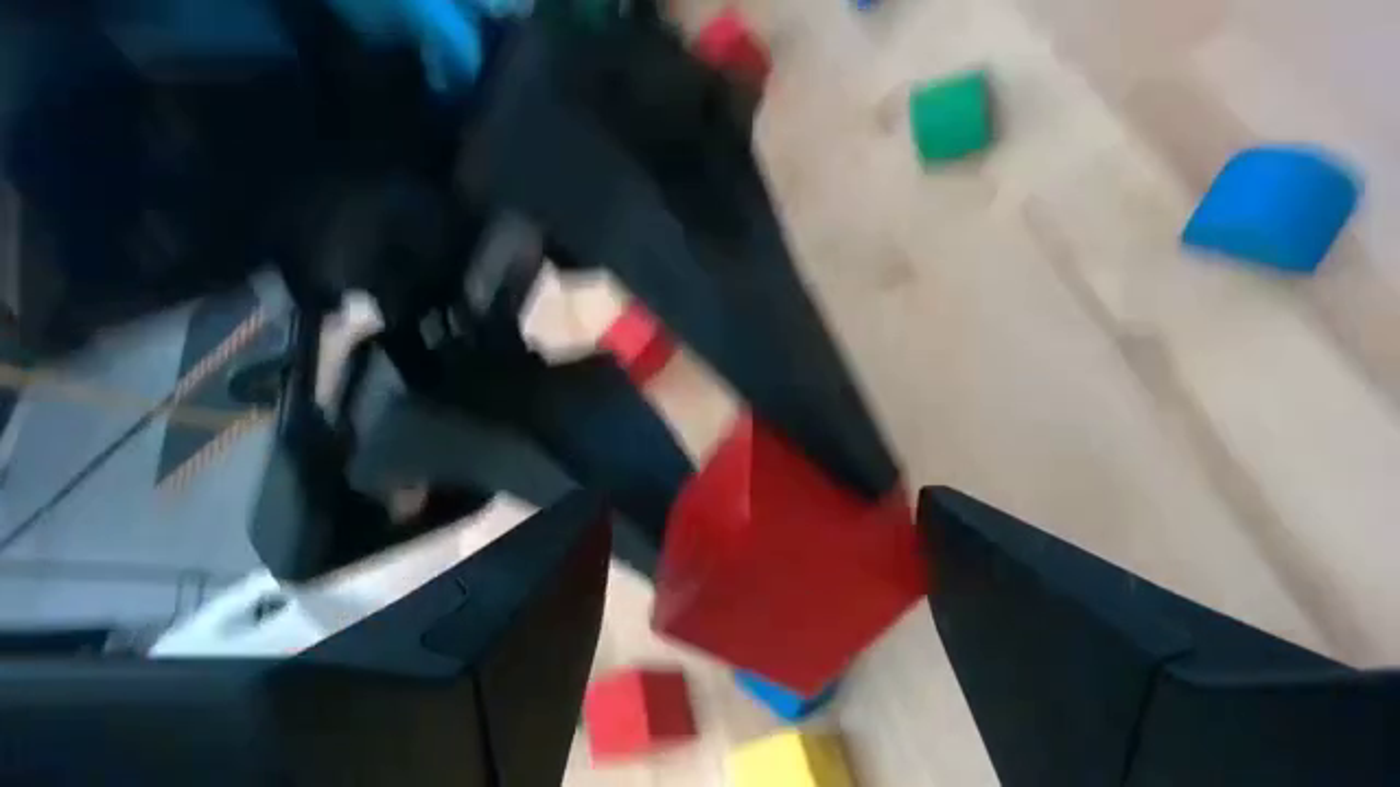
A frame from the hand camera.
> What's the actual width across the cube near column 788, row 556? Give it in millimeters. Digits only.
39
